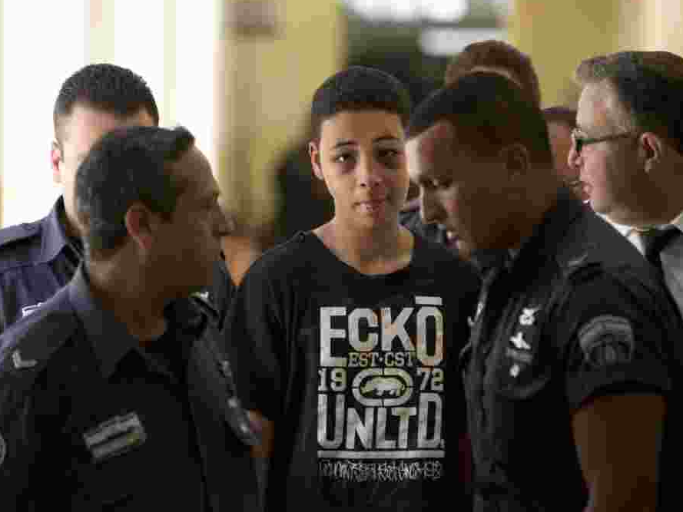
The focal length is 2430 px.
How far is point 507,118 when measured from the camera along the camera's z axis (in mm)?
3865

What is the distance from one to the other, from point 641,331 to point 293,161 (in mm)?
13911

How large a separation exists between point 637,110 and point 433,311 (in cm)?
65

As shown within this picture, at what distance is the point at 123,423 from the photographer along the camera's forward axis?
356cm

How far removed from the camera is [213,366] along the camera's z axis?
157 inches

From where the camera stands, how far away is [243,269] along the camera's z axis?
16823mm

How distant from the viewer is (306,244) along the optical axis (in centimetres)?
508

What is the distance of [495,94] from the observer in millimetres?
3901

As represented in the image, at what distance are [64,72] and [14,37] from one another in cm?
124

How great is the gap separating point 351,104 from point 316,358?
0.66 meters

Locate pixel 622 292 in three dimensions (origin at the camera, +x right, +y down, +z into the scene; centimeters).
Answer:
(41, 5, 356)

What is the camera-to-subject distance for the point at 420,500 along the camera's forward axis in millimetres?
4775

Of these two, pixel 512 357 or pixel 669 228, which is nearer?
pixel 512 357

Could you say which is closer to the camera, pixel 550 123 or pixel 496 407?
pixel 496 407

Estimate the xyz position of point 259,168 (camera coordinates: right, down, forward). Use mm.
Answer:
(-686, -730, 20307)

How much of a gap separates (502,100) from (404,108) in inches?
58.6

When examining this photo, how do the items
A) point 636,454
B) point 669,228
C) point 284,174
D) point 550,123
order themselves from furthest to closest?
point 284,174 > point 550,123 > point 669,228 > point 636,454

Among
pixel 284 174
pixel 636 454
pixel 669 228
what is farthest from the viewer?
pixel 284 174

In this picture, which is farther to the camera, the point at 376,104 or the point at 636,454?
the point at 376,104

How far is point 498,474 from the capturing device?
12.4ft

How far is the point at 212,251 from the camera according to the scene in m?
3.81

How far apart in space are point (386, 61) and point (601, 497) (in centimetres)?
1759

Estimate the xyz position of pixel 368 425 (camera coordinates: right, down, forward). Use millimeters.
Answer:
(53, 337, 4837)
